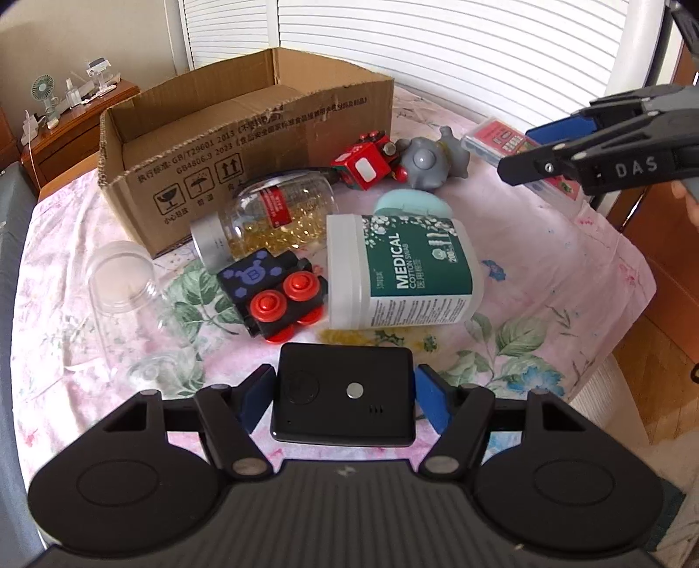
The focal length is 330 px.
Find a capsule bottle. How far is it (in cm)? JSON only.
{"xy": [266, 219], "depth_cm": 18.8}
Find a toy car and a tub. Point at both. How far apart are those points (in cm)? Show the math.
Toy car: pixel (273, 291), depth ~ 17.1 cm
Tub: pixel (401, 271), depth ~ 16.0 cm
Difference in the image plane ~ 6.7 cm
Depth difference = 17.1 - 16.0 = 1.1 cm
Distance = sqrt(difference in the image plane**2 + depth difference**2) = sqrt(6.7**2 + 1.1**2) = 6.8 cm
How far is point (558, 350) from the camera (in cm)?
17.4
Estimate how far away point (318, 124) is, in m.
0.233
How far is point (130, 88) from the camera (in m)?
0.729
